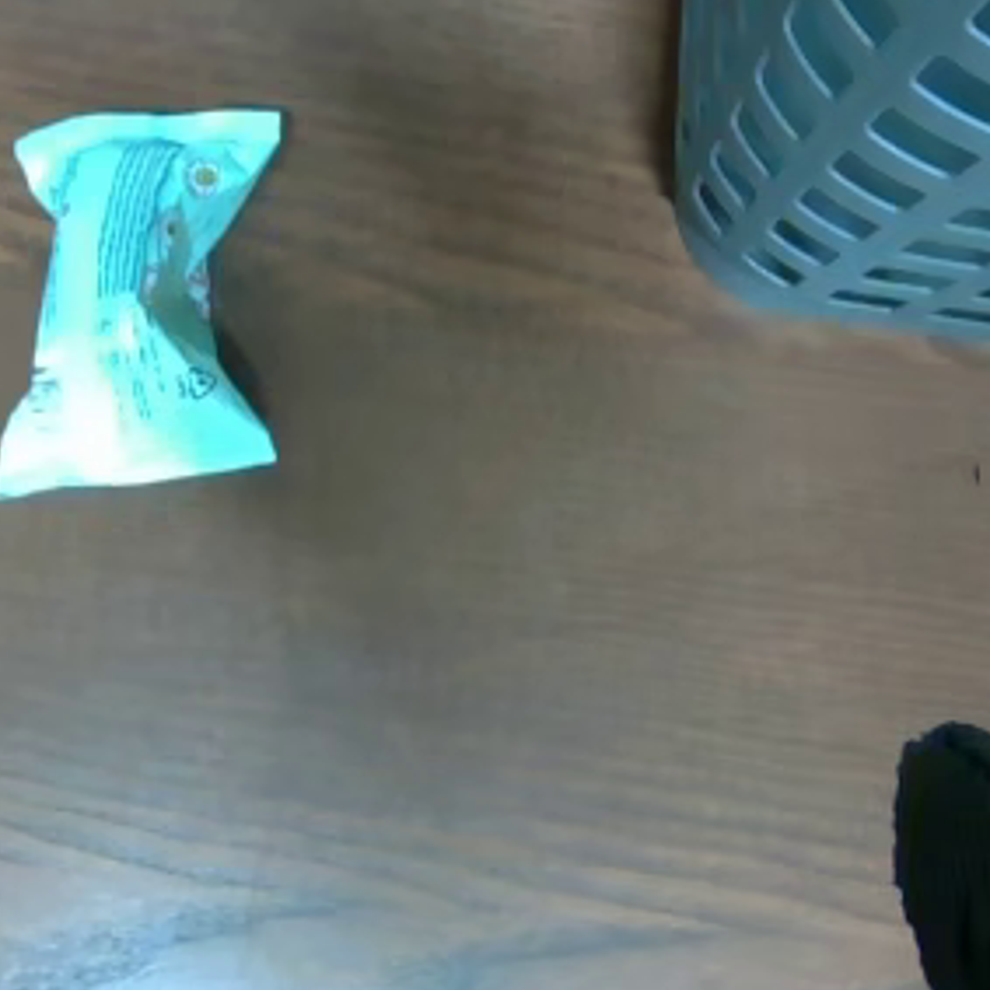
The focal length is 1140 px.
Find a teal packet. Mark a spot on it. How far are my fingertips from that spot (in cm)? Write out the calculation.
Where the fingertips would meet: pixel (332, 780), depth ≈ 9.5 cm
Teal packet: pixel (138, 414), depth ≈ 32.0 cm
Ahead = object depth − fingertip depth = 32.0 − 9.5 = 22.5 cm
Right of the fingertips ≈ -5.7 cm
Down from the fingertips ≈ -2.4 cm
Distance = √(ahead² + right² + down²) = √(22.5² + (-5.7)² + (-2.4)²) = 23.3 cm
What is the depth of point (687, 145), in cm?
36.1
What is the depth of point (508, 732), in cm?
34.0
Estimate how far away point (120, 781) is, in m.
0.331
